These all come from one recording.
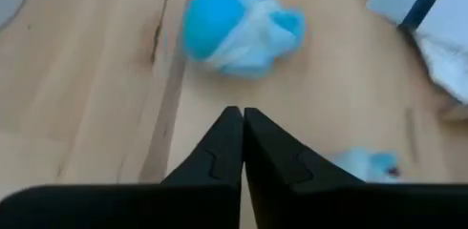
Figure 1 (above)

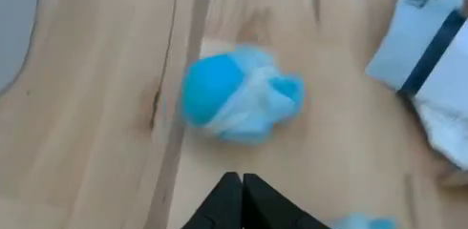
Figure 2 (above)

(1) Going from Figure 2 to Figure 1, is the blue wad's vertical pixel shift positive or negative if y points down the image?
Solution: negative
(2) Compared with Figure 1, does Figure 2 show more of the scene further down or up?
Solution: up
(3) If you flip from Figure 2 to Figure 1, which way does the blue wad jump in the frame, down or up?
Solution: up
